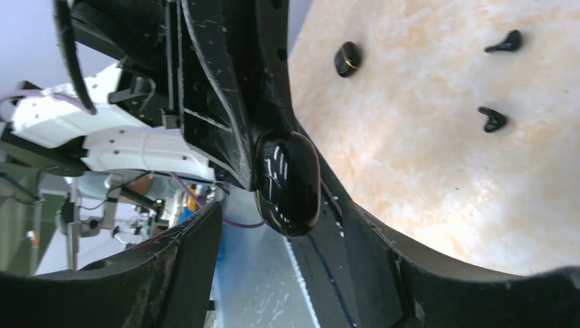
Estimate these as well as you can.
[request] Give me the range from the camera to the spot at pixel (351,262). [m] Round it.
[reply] approximately 0.13 meters
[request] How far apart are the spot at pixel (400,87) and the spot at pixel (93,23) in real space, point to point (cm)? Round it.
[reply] approximately 32 centimeters
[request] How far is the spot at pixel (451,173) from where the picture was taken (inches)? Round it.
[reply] approximately 11 inches
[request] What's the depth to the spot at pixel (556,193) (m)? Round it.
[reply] approximately 0.21 meters
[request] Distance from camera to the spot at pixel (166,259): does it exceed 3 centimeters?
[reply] yep
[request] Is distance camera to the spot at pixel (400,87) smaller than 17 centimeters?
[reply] nope
